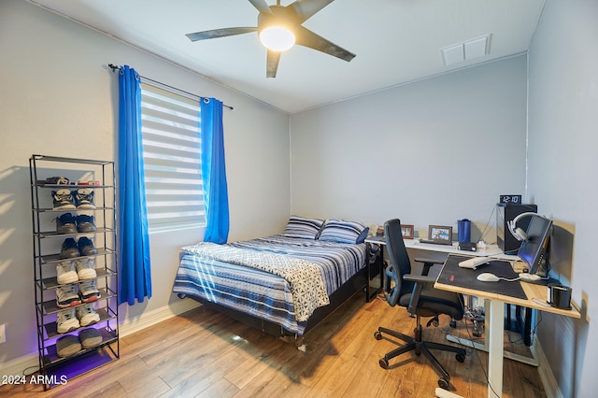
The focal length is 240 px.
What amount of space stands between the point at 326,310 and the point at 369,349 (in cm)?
46

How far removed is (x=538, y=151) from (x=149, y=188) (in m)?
3.63

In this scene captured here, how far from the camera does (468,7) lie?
1892 millimetres

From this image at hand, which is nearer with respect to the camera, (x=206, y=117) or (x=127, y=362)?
(x=127, y=362)

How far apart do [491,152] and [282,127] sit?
293 cm

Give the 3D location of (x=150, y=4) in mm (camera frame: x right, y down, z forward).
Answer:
(-1115, -1466, 1843)

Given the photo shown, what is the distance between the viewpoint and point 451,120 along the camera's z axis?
2945 mm

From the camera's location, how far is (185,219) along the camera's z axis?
9.38 feet

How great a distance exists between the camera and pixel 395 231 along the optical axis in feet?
6.69

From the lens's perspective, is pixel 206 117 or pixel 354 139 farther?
pixel 354 139

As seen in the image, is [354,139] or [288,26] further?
[354,139]

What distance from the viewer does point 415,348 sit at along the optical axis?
76.5 inches

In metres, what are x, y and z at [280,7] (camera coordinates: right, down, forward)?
(-0.11, -1.15, 1.47)

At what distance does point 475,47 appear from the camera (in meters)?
2.41

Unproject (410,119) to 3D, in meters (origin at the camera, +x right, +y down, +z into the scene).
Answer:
(1.46, -1.04, 3.20)

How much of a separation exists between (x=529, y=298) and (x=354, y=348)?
133cm

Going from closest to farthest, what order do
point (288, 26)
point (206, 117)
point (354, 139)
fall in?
1. point (288, 26)
2. point (206, 117)
3. point (354, 139)

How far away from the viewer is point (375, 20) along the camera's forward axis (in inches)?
79.9

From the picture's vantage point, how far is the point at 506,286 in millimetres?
1433

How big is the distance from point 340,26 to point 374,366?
276cm

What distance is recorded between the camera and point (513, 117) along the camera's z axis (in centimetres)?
260

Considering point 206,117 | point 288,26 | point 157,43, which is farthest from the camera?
point 206,117

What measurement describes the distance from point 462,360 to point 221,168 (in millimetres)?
2986
